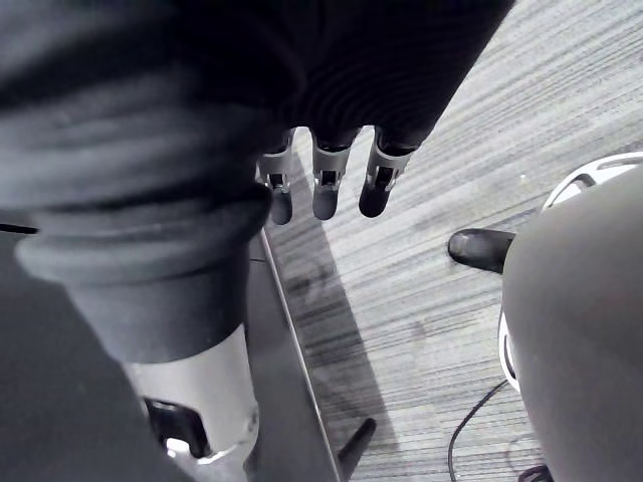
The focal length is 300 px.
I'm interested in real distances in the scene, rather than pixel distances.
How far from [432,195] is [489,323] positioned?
240mm

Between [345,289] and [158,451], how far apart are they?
43.8 centimetres

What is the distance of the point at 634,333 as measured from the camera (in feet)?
0.360

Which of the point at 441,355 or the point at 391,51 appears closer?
the point at 391,51

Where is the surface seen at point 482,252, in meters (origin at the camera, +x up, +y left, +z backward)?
(0.003, -0.275, -0.494)

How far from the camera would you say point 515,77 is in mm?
486

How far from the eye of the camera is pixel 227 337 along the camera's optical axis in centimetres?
6.8

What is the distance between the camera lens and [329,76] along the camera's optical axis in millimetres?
65

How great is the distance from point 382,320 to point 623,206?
0.484 m

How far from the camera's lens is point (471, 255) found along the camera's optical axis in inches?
19.84

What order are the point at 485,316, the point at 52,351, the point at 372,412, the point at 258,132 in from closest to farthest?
the point at 258,132 → the point at 52,351 → the point at 485,316 → the point at 372,412

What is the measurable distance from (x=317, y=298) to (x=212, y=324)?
0.598 meters

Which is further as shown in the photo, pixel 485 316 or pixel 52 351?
pixel 485 316

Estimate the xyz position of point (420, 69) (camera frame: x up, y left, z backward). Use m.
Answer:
(0.041, -0.024, -0.067)

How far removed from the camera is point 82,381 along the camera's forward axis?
21.6 centimetres

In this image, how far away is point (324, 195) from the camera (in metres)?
0.175

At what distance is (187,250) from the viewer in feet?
0.172

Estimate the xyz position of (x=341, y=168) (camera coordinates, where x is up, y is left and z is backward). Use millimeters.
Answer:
(45, -14, -157)

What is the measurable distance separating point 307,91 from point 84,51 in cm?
4.3

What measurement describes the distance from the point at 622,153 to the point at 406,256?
0.339 m

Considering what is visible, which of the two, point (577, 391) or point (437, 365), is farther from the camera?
point (437, 365)

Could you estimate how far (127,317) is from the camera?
58 mm

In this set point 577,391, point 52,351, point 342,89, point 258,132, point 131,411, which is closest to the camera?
point 258,132
